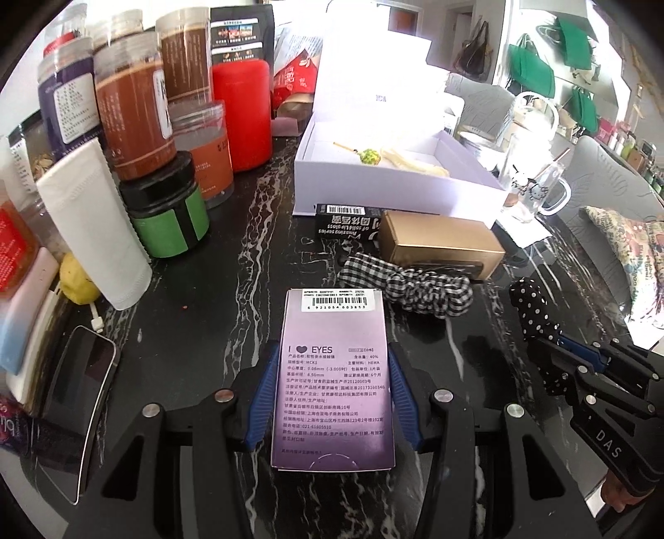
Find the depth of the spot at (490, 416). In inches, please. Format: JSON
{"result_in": 2.6}
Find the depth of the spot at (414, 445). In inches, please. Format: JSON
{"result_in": 2.6}
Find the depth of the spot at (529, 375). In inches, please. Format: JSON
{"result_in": 5.7}
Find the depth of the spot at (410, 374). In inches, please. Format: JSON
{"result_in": 3.6}
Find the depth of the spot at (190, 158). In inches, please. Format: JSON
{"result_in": 6.8}
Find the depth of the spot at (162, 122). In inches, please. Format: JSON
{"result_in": 5.4}
